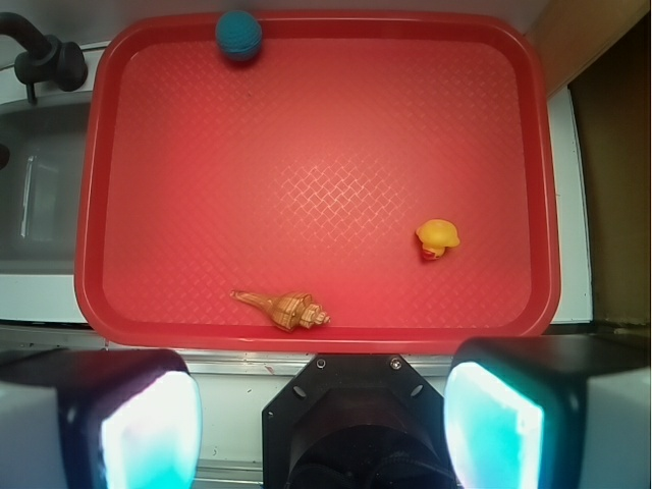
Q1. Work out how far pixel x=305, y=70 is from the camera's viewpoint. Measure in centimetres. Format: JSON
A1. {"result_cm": 30.2}

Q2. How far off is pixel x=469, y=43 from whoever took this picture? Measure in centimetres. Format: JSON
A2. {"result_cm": 29.9}

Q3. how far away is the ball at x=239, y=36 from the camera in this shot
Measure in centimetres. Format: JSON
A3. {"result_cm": 28.2}

